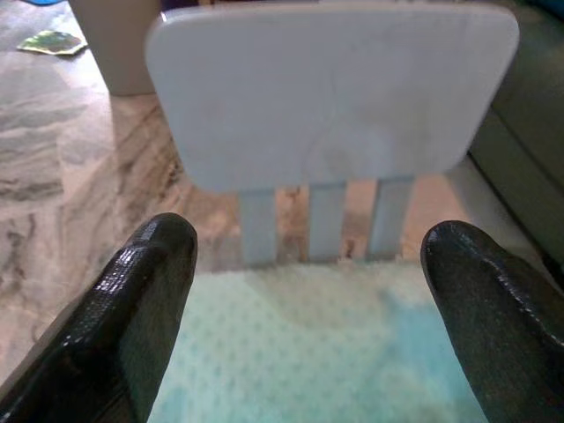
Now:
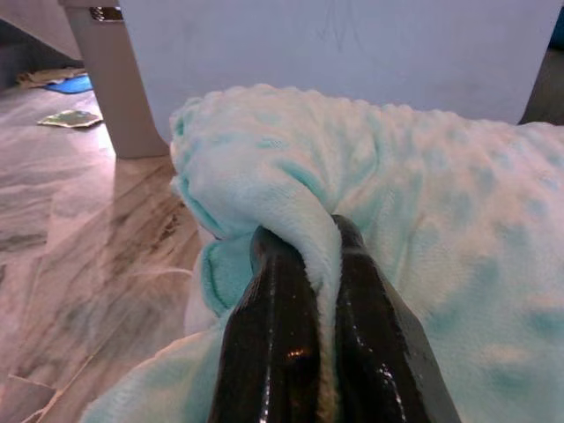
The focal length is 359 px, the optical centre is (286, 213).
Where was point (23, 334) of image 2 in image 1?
[65, 276]
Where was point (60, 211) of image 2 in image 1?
[68, 157]
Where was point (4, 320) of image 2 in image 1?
[46, 264]
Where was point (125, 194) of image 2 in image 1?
[126, 138]
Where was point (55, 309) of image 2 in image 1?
[86, 254]
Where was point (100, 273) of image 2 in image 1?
[118, 221]
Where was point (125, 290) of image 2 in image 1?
hidden
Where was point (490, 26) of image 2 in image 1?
[445, 106]
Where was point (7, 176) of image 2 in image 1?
[5, 117]
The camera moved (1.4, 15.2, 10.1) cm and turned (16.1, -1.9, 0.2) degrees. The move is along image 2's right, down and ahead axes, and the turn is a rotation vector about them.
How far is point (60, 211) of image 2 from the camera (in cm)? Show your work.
Match in image 1: (68, 157)
Lens distortion: small
Corrected for the turn = (68, 157) rotated by (-16.1, 1.9, -0.2) degrees = (85, 259)
Parallax in y = 259 - 211 = 48 px
Pixels from centre = 259 - 213 = 46 px
Depth = (focal length * move down - pixels from centre * move ahead) / parallax = (359 * 15.2 - 46 * 10.1) / 48 = (5456.8 - 464.6) / 48 = 4992.2 / 48 = 104.0 cm
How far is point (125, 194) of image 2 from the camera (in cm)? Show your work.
Match in image 1: (126, 138)
Lens distortion: small
Corrected for the turn = (126, 138) rotated by (-16.1, 1.9, -0.2) degrees = (143, 241)
Parallax in y = 241 - 194 = 47 px
Pixels from centre = 241 - 213 = 28 px
Depth = (focal length * move down - pixels from centre * move ahead) / parallax = (359 * 15.2 - 28 * 10.1) / 47 = (5456.8 - 282.8) / 47 = 5174 / 47 = 110.1 cm
